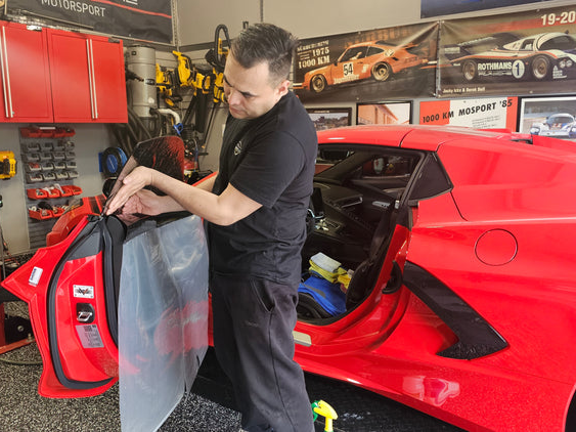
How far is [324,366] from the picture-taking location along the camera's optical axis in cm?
195

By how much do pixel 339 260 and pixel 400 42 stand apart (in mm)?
2828

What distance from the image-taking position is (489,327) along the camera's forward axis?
1.55 m

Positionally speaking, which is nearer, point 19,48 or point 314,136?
point 314,136

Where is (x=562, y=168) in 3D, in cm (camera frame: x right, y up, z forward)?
(92, 16, 161)

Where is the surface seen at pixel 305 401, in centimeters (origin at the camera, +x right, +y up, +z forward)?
(6, -61, 156)

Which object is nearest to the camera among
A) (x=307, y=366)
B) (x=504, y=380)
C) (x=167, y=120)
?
(x=504, y=380)

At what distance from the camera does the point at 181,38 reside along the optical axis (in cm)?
669

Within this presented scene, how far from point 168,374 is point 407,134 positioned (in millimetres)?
1324

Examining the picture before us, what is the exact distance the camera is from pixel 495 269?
1.53 m

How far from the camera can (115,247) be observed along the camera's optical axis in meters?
1.55

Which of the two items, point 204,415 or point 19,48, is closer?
point 204,415

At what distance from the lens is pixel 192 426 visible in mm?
2013

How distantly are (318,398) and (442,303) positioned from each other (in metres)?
0.91

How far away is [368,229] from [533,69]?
2409mm

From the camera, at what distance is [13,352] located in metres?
2.71

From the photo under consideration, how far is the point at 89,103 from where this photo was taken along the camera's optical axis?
484cm

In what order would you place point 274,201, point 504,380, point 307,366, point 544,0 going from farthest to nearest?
1. point 544,0
2. point 307,366
3. point 504,380
4. point 274,201

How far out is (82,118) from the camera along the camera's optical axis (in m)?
4.81

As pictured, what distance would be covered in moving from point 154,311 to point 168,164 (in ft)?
1.67

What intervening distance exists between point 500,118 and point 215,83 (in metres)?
3.43

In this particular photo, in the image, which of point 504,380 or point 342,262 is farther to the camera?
point 342,262

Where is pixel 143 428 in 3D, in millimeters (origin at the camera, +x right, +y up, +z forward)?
(-482, -708, 1561)
